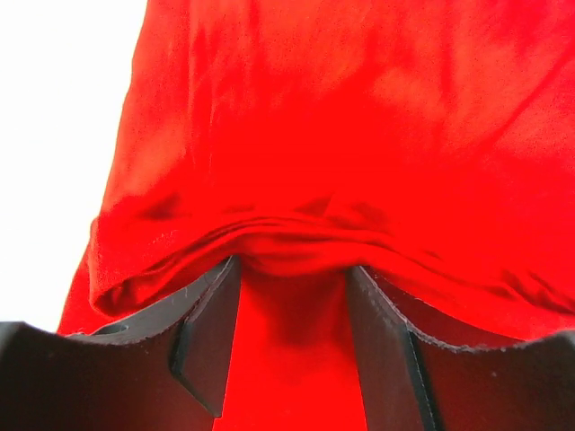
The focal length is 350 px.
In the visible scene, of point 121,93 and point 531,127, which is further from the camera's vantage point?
point 121,93

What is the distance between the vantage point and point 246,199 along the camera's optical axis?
0.145 m

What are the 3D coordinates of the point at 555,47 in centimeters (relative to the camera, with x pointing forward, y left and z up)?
(13.4, -10.0, 6.7)

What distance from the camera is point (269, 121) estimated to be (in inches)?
5.53

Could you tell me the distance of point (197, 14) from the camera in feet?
0.466

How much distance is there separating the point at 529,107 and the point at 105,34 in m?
0.191

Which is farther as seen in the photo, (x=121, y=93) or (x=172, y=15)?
(x=121, y=93)

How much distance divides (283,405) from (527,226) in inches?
5.13

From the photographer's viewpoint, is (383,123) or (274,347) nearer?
(383,123)

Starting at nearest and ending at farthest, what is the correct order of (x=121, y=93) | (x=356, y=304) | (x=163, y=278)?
1. (x=356, y=304)
2. (x=163, y=278)
3. (x=121, y=93)

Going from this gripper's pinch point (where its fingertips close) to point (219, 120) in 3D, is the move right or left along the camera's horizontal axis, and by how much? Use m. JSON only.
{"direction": "left", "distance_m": 0.029}

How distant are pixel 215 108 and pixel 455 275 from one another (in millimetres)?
118

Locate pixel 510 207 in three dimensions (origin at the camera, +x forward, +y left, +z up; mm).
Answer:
(138, -85, 5)

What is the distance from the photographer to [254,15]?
0.139 meters

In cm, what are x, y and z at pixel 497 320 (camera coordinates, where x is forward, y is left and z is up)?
(14.1, -8.2, -4.0)

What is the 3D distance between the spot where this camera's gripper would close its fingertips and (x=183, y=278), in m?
0.046

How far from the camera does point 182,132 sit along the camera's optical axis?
146 millimetres

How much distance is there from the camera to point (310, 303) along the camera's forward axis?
0.504 ft

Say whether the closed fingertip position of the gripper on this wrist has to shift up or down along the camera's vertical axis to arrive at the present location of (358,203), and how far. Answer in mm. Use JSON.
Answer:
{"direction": "up", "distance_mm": 25}

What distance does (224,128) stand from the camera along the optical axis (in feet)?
0.466

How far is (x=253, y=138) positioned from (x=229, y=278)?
0.056 m

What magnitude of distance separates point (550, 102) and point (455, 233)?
6.2 cm

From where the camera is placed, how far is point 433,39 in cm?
13.6

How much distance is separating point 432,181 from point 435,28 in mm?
60

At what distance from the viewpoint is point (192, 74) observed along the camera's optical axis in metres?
0.144

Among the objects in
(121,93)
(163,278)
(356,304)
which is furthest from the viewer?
(121,93)

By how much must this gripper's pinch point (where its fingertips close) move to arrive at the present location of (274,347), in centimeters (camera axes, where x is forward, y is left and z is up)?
(1.1, 0.8, -4.0)
